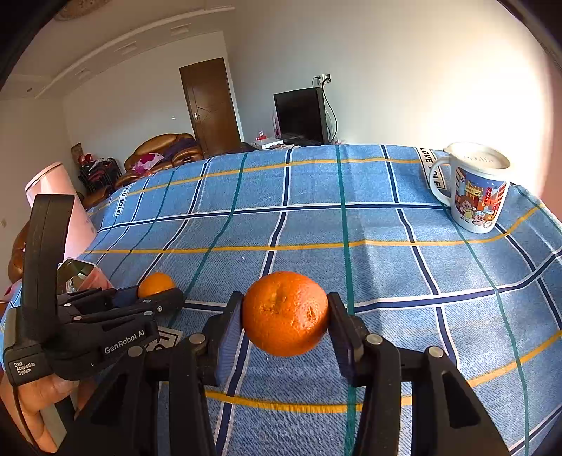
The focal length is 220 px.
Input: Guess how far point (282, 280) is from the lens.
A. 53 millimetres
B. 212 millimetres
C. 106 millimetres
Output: C.
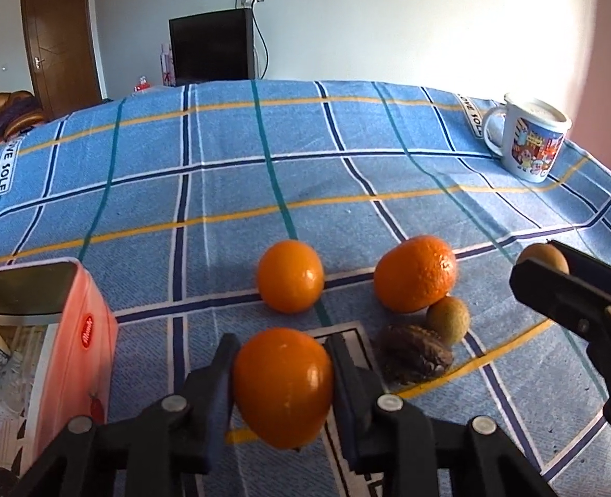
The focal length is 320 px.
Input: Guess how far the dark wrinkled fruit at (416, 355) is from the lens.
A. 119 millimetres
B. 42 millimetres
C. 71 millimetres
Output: A.
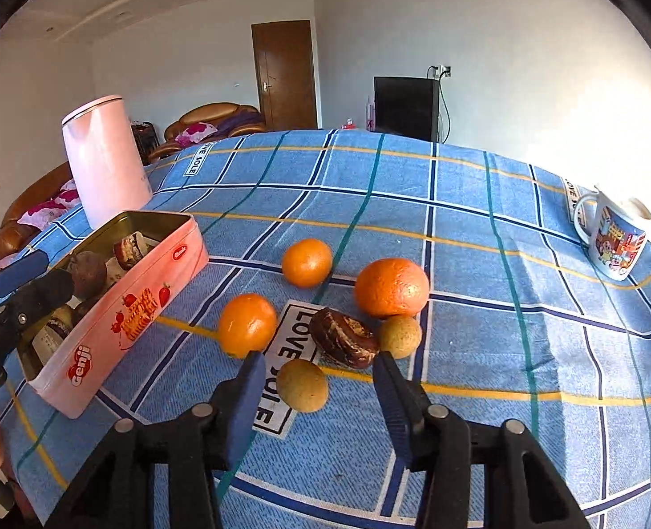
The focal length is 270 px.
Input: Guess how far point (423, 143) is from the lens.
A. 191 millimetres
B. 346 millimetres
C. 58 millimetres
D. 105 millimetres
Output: B.
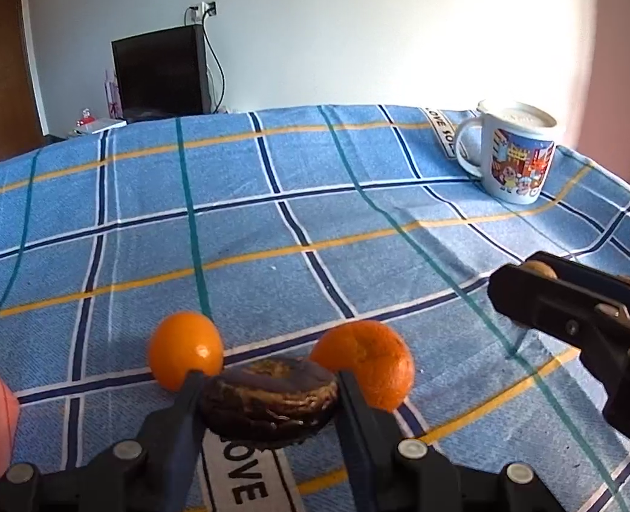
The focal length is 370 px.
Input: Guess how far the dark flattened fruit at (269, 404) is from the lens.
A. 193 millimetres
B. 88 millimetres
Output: B.
